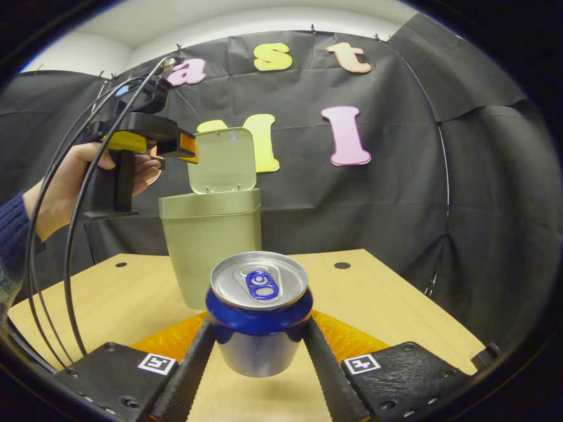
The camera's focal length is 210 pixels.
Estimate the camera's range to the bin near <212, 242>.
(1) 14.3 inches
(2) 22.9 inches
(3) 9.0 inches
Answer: (1)
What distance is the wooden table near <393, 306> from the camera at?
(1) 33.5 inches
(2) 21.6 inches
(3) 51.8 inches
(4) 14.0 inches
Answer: (4)
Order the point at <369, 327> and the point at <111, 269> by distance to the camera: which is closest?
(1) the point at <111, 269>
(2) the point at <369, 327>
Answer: (2)
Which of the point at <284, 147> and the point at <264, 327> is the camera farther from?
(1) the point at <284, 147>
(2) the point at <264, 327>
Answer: (1)
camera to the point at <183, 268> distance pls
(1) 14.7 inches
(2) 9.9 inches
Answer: (1)
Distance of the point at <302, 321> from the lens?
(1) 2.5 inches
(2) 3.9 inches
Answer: (2)
